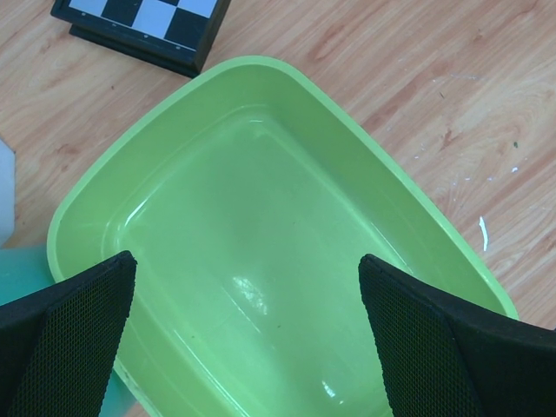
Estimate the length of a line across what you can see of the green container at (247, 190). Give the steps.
True span ≈ 28.4 cm
Edges: (120, 376), (397, 165)
Span in the image = √((397 − 120)² + (376 − 165)²) = 348 px
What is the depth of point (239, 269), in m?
0.384
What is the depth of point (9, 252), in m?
0.333
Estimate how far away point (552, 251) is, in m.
0.363
